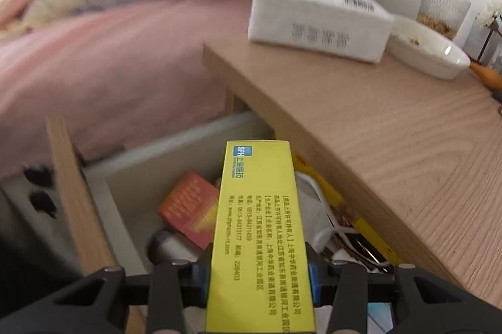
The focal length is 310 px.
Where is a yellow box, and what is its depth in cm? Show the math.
Pixel: (260, 238)
Edge pixels: (213, 236), (303, 236)
Span in pixels = 303 - 213 = 90 px
Actual span ≈ 3.6 cm
Depth = focal length * actual span / span in pixels = 310 * 3.6 / 90 = 12.4 cm
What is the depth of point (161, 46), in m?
0.339
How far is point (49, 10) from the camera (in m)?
0.314
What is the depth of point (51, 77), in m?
0.268
